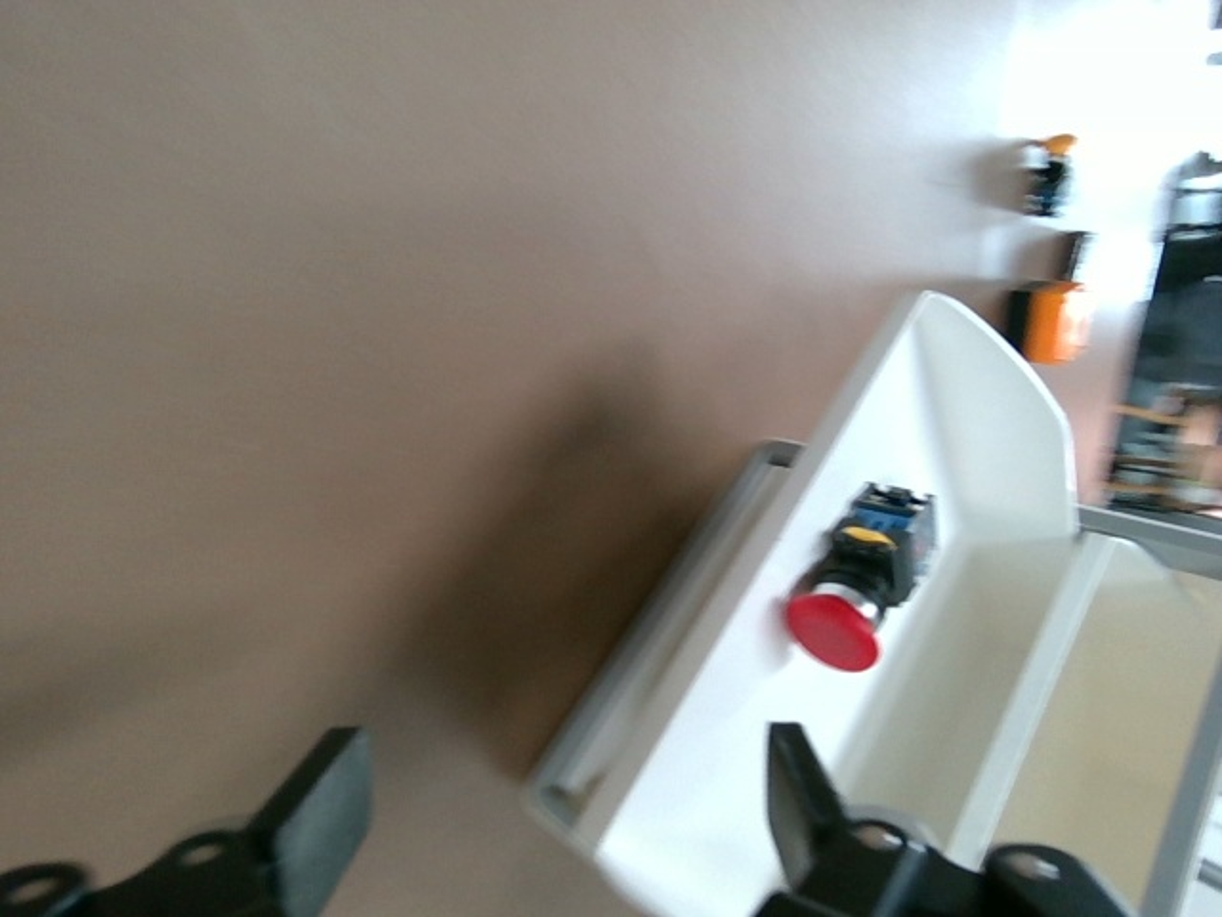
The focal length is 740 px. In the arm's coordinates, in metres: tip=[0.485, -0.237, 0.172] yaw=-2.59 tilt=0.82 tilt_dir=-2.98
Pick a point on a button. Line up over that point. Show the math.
Button: pixel (862, 579)
Spot straight below the gripper: (259, 513)
Error right in the picture ≈ 0.194 m
Error up in the picture ≈ -0.050 m
Picture right, in the arm's axes = (cos(yaw), sin(yaw)) = (cos(-2.59), sin(-2.59)) = (-0.852, -0.524)
Picture up, in the arm's axes = (-sin(yaw), cos(yaw)) = (0.524, -0.852)
Move = error right * picture right + error up * picture up = 0.194 * (-0.852, -0.524) + (-0.050) * (0.524, -0.852) = (-0.191, -0.059) m
Goal = tip + move = (0.485, -0.237) + (-0.191, -0.059) = (0.294, -0.296) m
Distance to move = sqrt((-0.191)^2 + (-0.059)^2) = 0.200 m
Lined up already (within 0.02 m)? 0.200 >= 0.02, so no
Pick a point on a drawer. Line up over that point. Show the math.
Drawer: pixel (965, 411)
Spot straight below the gripper: (259, 513)
Error right in the picture ≈ 0.311 m
Error up in the picture ≈ -0.001 m
Picture right, in the arm's axes = (cos(yaw), sin(yaw)) = (cos(-2.59), sin(-2.59)) = (-0.852, -0.524)
Picture up, in the arm's axes = (-sin(yaw), cos(yaw)) = (0.524, -0.852)
Move = error right * picture right + error up * picture up = 0.311 * (-0.852, -0.524) + (-0.001) * (0.524, -0.852) = (-0.265, -0.162) m
Goal = tip + move = (0.485, -0.237) + (-0.265, -0.162) = (0.220, -0.399) m
Distance to move = sqrt((-0.265)^2 + (-0.162)^2) = 0.311 m
Lined up already (within 0.02 m)? 0.311 >= 0.02, so no
